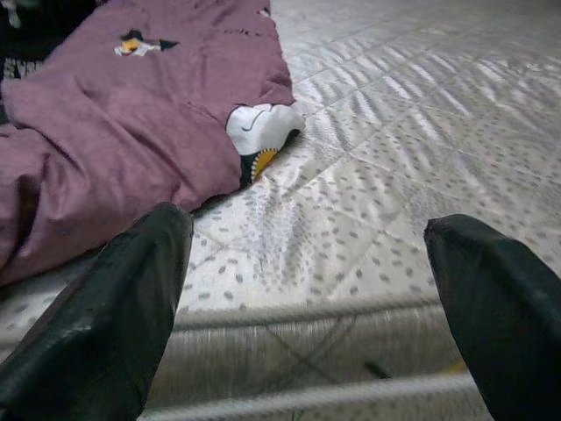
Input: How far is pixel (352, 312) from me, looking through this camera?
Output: About 25.8 cm.
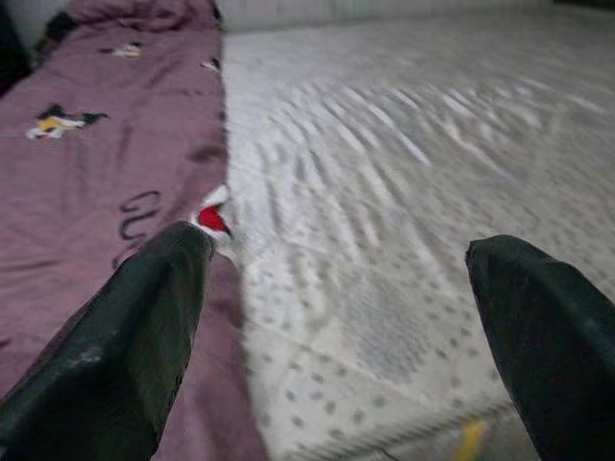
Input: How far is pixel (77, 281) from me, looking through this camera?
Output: About 32.1 cm.
